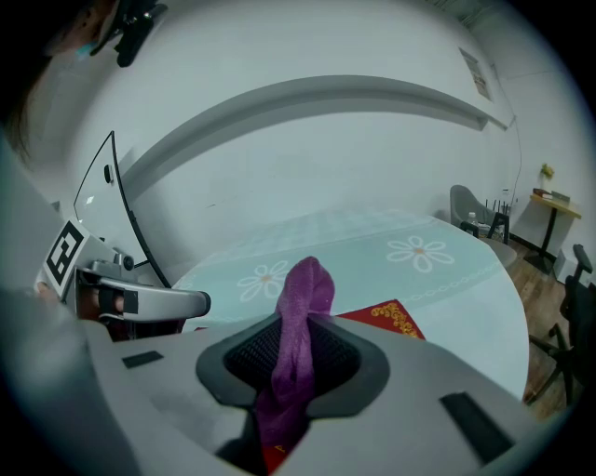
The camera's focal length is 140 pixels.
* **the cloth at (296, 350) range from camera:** 0.087 metres
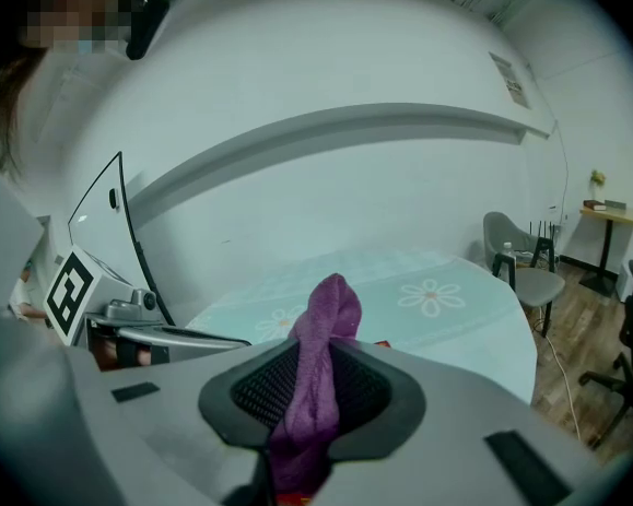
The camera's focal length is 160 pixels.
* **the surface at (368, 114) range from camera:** 0.713 metres
